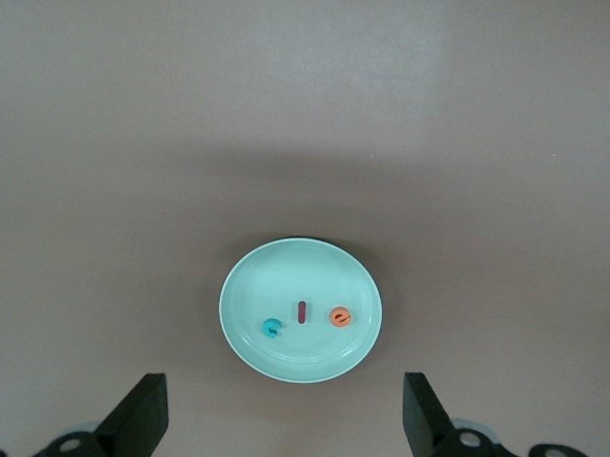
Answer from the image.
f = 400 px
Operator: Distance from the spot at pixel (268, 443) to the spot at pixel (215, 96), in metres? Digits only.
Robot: 0.480
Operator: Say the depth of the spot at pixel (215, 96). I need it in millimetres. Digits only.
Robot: 439
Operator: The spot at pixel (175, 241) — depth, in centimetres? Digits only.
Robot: 49.2
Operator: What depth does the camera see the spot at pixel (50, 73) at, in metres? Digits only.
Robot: 0.442
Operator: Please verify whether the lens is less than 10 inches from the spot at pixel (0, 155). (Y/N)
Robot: N.
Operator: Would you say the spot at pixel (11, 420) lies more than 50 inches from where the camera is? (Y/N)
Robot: N.
